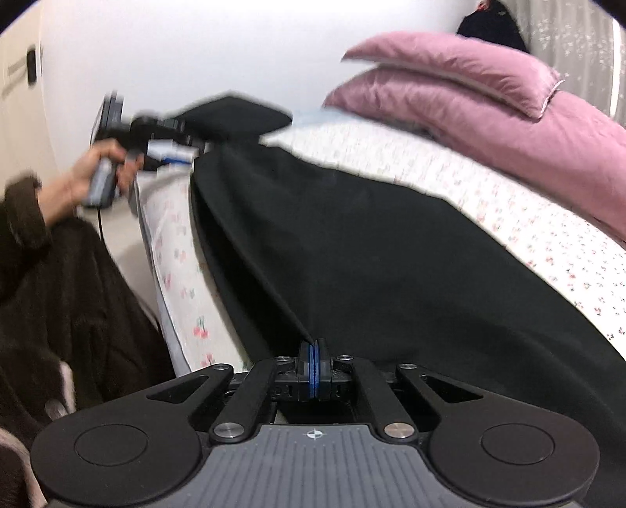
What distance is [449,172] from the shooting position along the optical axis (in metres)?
0.50

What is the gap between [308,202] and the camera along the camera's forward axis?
1.094 ft

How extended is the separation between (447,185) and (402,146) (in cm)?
20.5

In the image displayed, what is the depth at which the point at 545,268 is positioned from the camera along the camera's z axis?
0.28m

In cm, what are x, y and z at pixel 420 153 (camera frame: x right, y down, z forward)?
(22.7, -26.8, 57.3)

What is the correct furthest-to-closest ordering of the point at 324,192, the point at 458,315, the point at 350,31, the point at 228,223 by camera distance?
the point at 350,31
the point at 324,192
the point at 228,223
the point at 458,315

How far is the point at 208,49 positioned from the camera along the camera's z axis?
0.98 m

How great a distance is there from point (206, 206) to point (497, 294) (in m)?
0.33

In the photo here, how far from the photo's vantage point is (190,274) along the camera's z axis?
0.854 ft

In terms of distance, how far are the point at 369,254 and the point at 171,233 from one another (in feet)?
0.74

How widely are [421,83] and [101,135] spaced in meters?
0.76

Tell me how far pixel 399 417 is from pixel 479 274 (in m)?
0.23

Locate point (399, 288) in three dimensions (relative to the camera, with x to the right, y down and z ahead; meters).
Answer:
(0.068, 0.011, 0.233)

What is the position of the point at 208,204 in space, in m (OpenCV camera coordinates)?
(-0.129, -0.083, 0.322)

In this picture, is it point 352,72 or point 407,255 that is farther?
point 352,72

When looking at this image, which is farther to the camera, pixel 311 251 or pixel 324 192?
pixel 324 192

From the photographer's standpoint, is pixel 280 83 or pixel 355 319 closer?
pixel 355 319

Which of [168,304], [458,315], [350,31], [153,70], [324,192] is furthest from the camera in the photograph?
[350,31]

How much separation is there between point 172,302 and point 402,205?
278 millimetres

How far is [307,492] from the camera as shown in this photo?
1.54 inches

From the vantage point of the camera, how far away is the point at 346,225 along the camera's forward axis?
0.30m

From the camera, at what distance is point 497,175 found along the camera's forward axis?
51.9 cm

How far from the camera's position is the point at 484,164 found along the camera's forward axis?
0.57m
